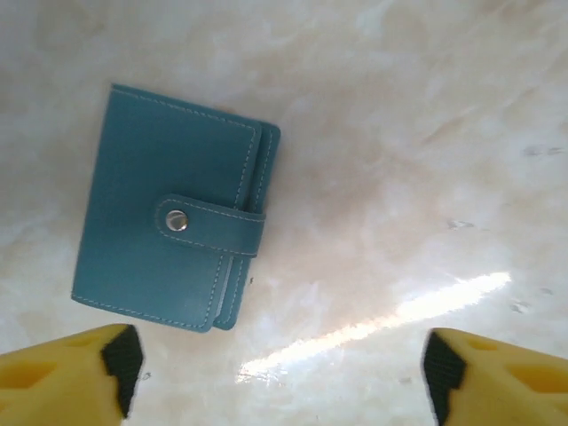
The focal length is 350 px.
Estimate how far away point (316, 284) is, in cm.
17.8
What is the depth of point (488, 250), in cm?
17.4
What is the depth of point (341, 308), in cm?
17.9
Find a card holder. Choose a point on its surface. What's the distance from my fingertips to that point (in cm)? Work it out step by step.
Where the fingertips would meet: pixel (281, 343), depth ≈ 9.4 cm
Card holder: pixel (174, 219), depth ≈ 15.7 cm
Ahead = object depth − fingertip depth = 15.7 − 9.4 = 6.3 cm
Right of the fingertips ≈ -4.7 cm
Down from the fingertips ≈ -3.3 cm
Straight-line distance = √(ahead² + right² + down²) = √(6.3² + (-4.7)² + (-3.3)²) = 8.5 cm
